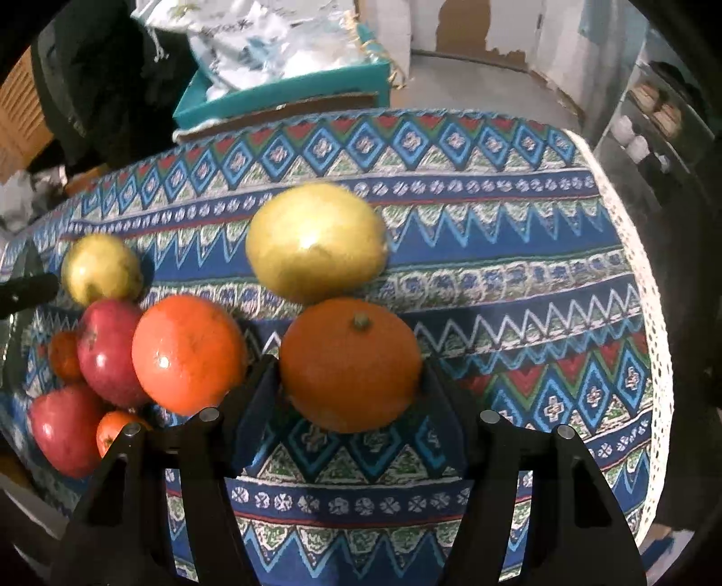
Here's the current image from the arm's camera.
The span of the orange seen at x=349, y=365 from edge to edge is 53 millimetres.
The scene depth at the pear seen at x=316, y=241 is 121 millimetres.
